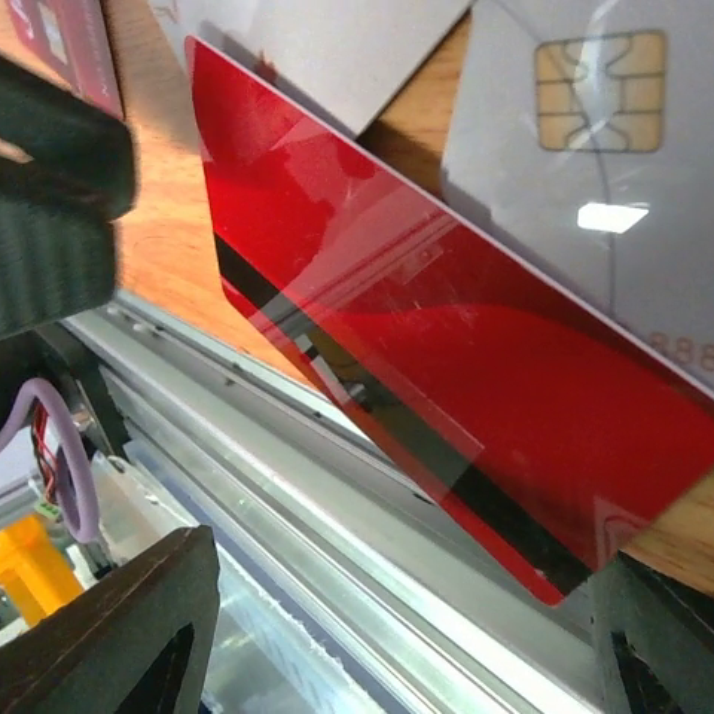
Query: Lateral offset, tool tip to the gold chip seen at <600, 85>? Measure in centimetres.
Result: Roughly 1.6 centimetres right.
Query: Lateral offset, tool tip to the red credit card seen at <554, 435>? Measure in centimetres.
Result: Roughly 1.8 centimetres right.
